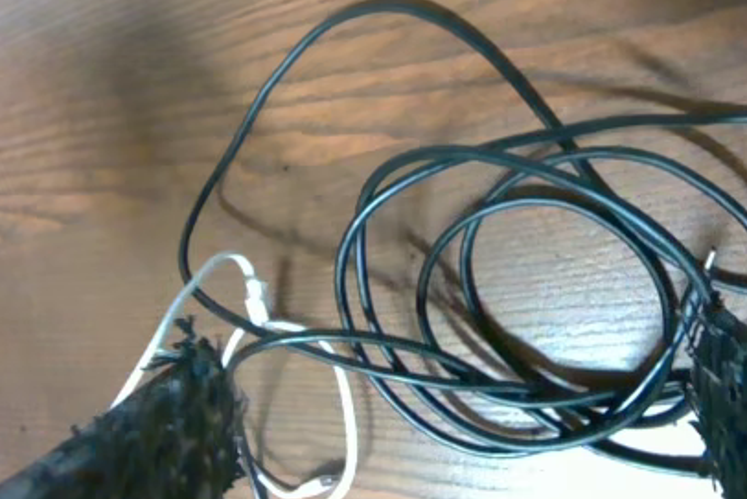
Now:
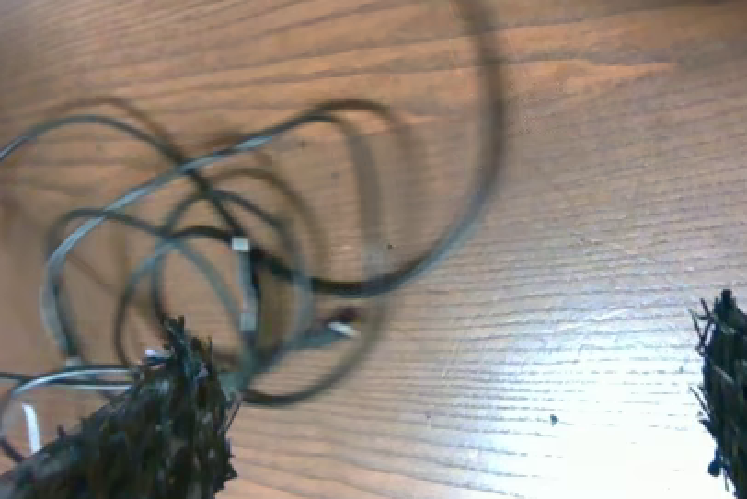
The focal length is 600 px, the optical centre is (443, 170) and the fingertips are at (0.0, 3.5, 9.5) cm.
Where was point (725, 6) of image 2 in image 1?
[687, 25]
